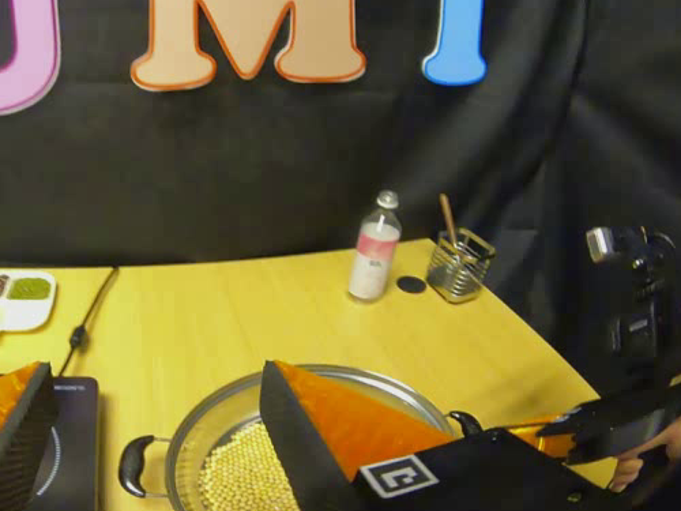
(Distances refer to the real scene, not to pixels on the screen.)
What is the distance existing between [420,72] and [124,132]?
486 millimetres

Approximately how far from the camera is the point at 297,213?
0.734 m

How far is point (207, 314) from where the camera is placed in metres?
0.597

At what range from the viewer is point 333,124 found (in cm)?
65.4

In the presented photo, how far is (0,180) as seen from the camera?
486mm

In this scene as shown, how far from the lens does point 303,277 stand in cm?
72.4

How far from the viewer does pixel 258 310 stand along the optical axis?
2.062 feet

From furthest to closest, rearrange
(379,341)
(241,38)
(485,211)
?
(485,211) → (379,341) → (241,38)

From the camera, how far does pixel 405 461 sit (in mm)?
90

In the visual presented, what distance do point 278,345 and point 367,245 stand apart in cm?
19.5

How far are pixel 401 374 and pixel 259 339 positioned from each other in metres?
0.197

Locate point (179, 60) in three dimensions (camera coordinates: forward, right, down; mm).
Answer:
(488, -197, -290)

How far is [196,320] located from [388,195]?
33.1cm

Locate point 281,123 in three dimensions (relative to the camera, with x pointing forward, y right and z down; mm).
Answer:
(616, -81, -220)

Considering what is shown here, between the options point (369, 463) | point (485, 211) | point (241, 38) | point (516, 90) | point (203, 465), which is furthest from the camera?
point (485, 211)

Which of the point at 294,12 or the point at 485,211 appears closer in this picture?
the point at 294,12

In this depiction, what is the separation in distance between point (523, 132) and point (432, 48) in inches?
12.29

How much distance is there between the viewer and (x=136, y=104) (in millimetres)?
508

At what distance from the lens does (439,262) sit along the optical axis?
0.730m

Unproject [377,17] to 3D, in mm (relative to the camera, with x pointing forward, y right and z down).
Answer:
(569, 89, -385)

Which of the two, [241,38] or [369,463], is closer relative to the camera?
[369,463]

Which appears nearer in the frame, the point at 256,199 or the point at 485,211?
the point at 256,199

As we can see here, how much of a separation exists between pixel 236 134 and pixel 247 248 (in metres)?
0.235
